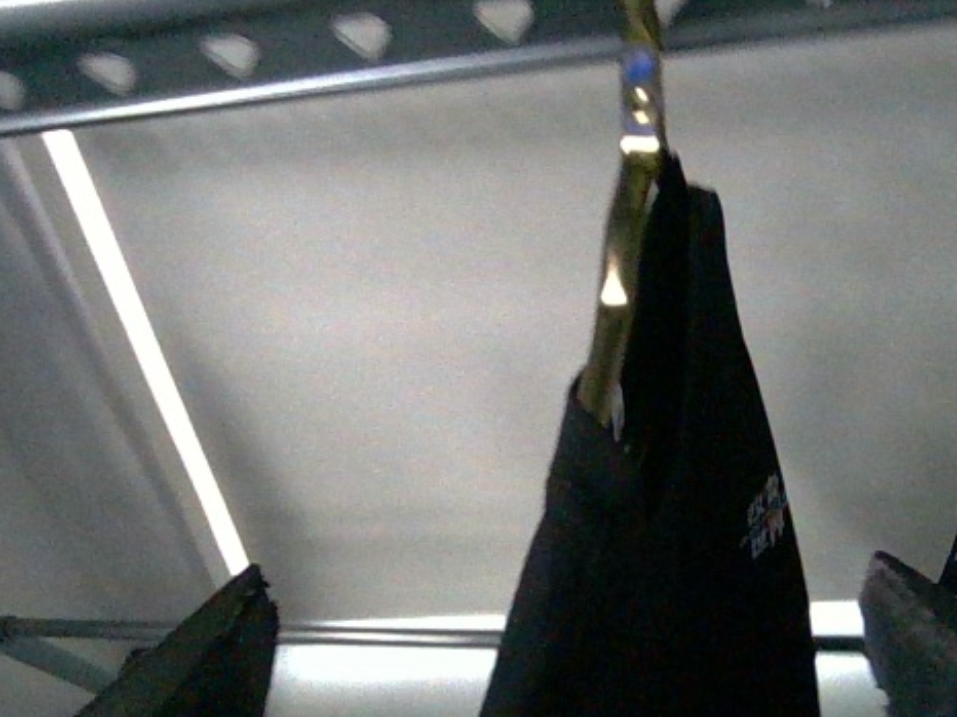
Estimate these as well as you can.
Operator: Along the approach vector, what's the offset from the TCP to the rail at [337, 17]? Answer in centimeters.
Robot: about 25cm
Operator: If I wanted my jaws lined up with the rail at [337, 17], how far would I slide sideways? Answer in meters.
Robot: left 0.06m
